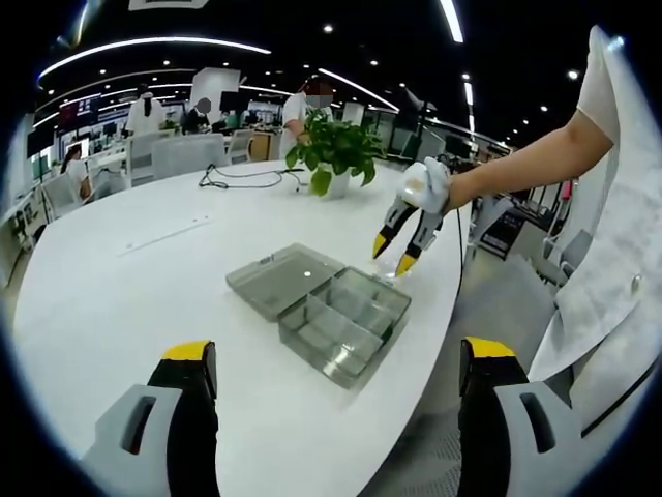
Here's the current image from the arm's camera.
Query: Which sits in front relative to the camera, pixel <359, 331> or pixel <387, 374>?
Result: pixel <387, 374>
Query: Report the depth value at pixel <381, 370>. (Unit: inches) Digits only.
Result: 9.6
Query: Say the depth of pixel <254, 280>. (Unit: inches) Digits only.
Result: 12.3
